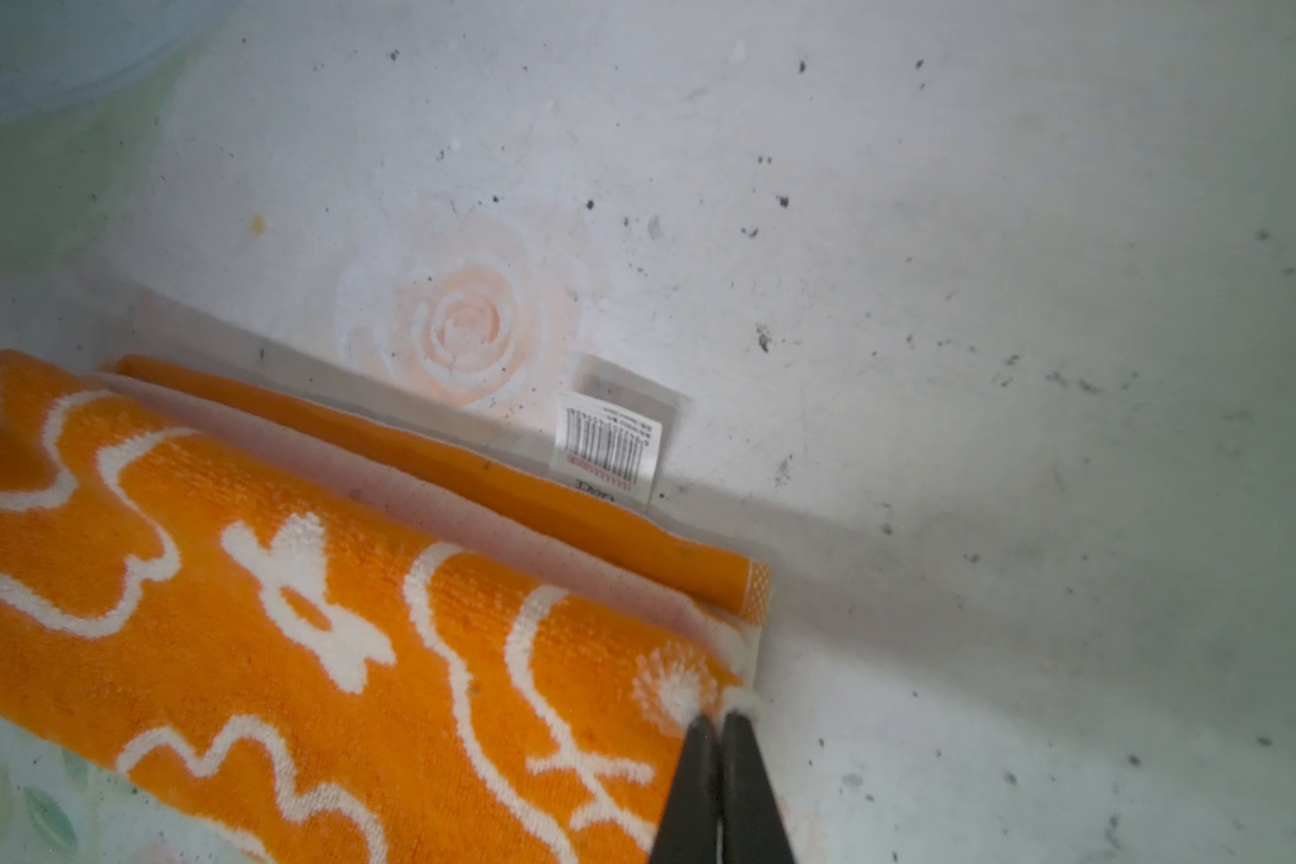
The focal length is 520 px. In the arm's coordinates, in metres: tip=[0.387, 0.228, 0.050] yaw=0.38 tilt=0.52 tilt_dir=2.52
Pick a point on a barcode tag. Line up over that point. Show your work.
Barcode tag: pixel (607, 447)
Going straight down, the gripper lands at: (757, 659)
Gap right in the picture ~ -0.041 m
Gap up in the picture ~ 0.050 m
Picture right, in the arm's axes = (cos(yaw), sin(yaw)) = (cos(0.38), sin(0.38)) = (0.929, 0.371)
Picture up, in the arm's axes = (-sin(yaw), cos(yaw)) = (-0.371, 0.929)
Move = gap right * picture right + gap up * picture up = -0.041 * (0.929, 0.371) + 0.050 * (-0.371, 0.929) = (-0.057, 0.031) m
Goal = tip + move = (0.387, 0.228) + (-0.057, 0.031) = (0.330, 0.259) m
Length of the move = sqrt((-0.057)**2 + 0.031**2) = 0.065 m
Lined up before moving (within 0.02 m)? 0.065 >= 0.02, so no
